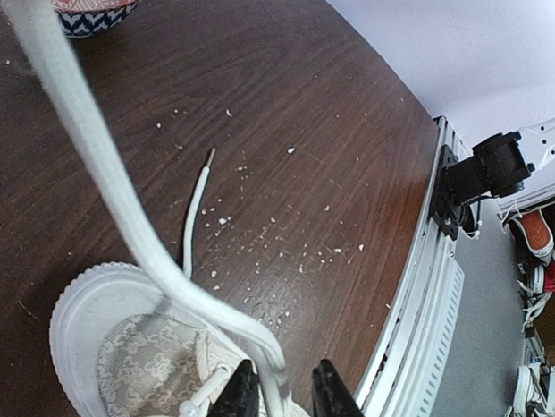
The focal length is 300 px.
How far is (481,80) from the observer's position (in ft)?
1.560

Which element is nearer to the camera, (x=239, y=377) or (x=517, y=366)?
(x=239, y=377)

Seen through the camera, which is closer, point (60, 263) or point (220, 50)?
point (60, 263)

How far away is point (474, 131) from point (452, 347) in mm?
475

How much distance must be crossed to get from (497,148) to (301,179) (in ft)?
0.944

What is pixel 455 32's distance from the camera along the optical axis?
437mm

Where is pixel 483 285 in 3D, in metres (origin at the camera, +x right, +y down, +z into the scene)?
(0.351, 0.130, 0.421)

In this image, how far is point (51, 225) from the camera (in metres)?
0.154

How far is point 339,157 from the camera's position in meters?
0.319

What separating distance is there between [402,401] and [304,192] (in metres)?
0.237

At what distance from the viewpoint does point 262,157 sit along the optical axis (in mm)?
262

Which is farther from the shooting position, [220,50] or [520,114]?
[520,114]

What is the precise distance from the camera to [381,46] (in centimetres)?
50.6

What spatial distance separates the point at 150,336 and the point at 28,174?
13.7 cm

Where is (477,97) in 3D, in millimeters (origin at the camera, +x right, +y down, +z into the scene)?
(415, -233, 503)

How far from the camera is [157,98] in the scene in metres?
0.225

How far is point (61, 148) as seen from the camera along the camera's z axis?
171 mm

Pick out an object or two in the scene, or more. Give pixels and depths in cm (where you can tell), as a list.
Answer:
- metal rail (418, 289): 31.8 cm
- lace (124, 208)
